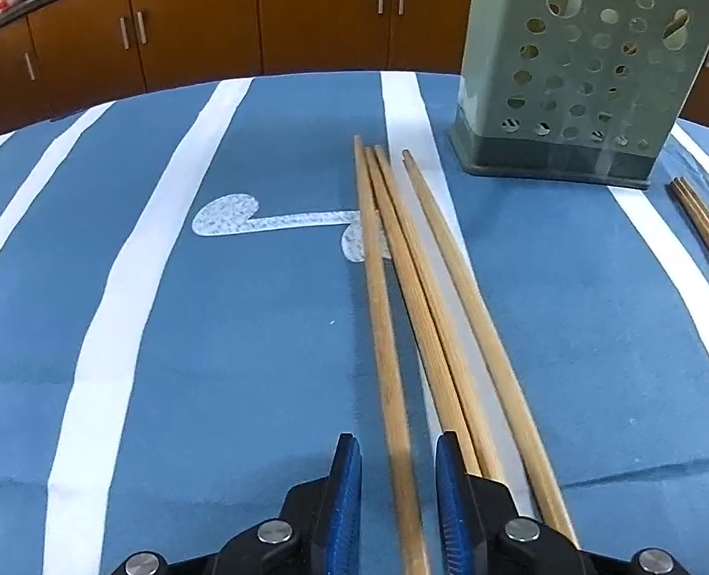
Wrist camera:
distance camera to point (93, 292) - 175 mm
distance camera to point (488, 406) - 136 mm
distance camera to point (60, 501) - 111 mm
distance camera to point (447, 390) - 137 mm
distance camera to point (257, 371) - 147 mm
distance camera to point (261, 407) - 138 mm
